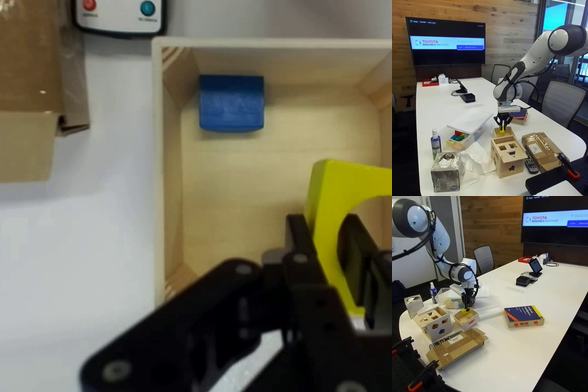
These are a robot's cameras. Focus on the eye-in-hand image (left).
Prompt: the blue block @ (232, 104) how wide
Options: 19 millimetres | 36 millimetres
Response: 36 millimetres

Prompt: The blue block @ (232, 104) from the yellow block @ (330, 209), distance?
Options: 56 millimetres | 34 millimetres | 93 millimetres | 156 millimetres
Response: 93 millimetres

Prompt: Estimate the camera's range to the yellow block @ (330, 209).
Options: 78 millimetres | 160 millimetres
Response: 160 millimetres

